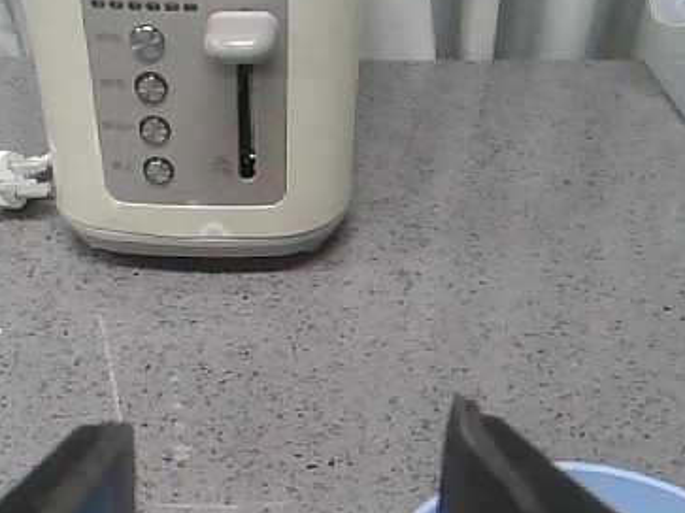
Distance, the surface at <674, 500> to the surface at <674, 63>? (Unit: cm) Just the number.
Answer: 39.6
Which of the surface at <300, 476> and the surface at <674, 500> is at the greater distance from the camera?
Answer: surface at <300, 476>
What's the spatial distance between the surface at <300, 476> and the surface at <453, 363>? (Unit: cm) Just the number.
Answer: 9.5
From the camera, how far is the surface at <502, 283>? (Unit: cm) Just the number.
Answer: 46.7
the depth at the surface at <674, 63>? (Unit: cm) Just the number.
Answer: 61.7
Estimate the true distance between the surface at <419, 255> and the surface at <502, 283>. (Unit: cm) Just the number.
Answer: 4.5
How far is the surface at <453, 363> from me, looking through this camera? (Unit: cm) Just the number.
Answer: 41.9
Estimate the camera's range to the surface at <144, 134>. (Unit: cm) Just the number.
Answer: 40.9
